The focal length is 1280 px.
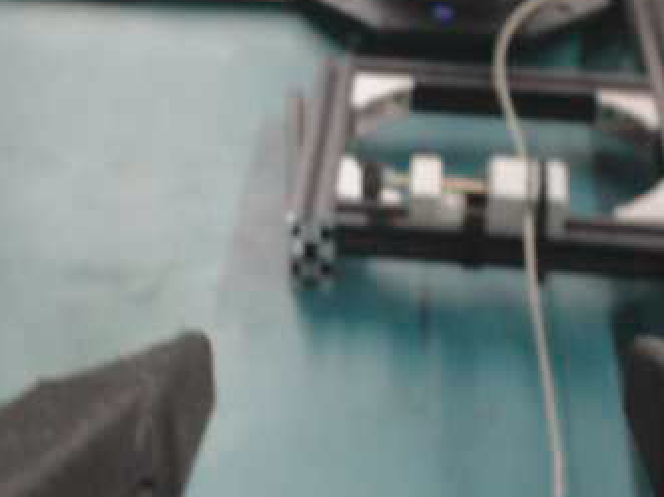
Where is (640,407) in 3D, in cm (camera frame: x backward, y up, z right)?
(-15.5, -2.0, 3.8)

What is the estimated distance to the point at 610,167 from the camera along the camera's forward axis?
64.4 centimetres

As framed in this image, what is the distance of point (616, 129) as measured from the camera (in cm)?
65.0

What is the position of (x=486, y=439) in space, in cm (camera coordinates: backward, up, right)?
(-48.6, -7.3, 5.9)

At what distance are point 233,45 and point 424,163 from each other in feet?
0.725

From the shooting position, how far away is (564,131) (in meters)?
0.671

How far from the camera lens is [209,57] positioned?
73.1 cm

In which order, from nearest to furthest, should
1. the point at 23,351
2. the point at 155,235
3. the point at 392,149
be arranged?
1. the point at 23,351
2. the point at 155,235
3. the point at 392,149

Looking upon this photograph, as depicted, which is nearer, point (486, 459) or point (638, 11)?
point (486, 459)

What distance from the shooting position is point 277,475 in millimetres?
468

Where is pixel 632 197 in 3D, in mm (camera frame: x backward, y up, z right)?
(-624, 25, 148)

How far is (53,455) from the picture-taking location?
0.122 metres

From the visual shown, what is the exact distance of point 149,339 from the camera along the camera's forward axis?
20.83 inches

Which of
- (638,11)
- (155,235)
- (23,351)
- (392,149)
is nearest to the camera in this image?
(23,351)

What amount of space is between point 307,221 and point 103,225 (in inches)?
4.07

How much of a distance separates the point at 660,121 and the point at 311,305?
0.209 m

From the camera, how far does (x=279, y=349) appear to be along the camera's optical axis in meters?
0.526

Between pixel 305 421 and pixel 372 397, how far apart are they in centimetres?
3.0

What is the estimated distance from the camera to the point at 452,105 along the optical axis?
2.185 feet

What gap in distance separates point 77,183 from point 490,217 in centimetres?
20.7

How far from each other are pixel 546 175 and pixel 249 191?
15.0cm

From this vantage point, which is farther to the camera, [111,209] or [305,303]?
[111,209]
